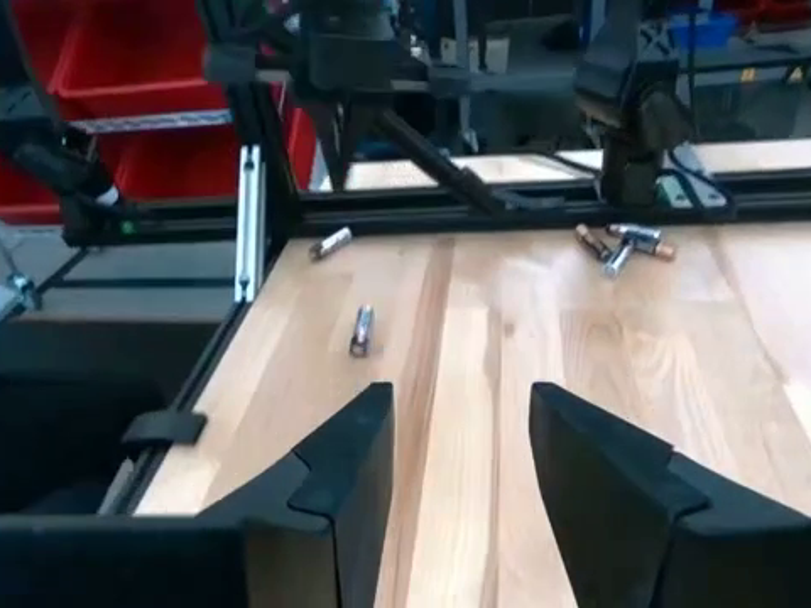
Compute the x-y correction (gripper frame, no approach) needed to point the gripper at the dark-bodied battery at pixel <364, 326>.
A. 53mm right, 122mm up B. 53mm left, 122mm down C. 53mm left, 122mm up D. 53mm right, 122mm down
B.
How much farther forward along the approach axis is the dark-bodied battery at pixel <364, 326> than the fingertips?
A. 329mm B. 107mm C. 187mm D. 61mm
A.
